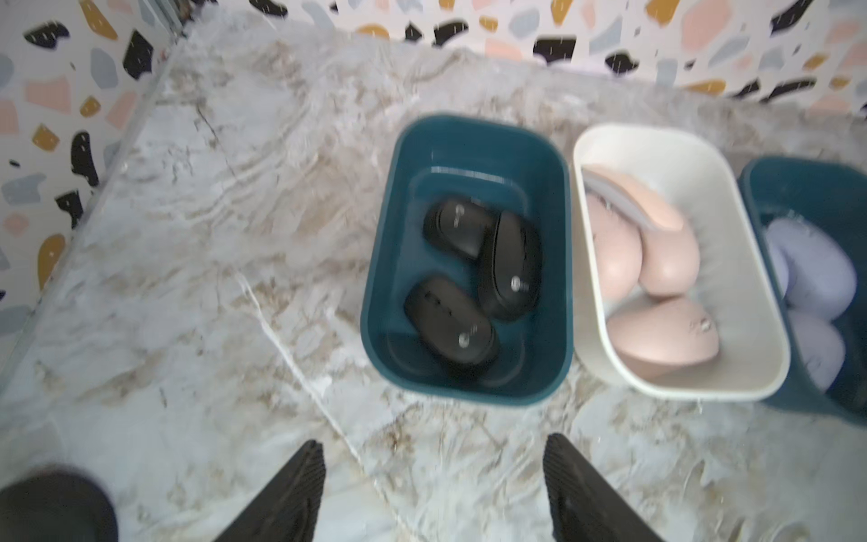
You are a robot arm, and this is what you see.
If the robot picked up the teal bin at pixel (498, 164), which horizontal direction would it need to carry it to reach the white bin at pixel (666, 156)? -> Right.
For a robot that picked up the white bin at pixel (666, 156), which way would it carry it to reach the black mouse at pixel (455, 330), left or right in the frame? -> Left.
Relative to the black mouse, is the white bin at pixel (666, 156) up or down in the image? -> Up.
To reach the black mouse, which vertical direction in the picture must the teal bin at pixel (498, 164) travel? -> Down.
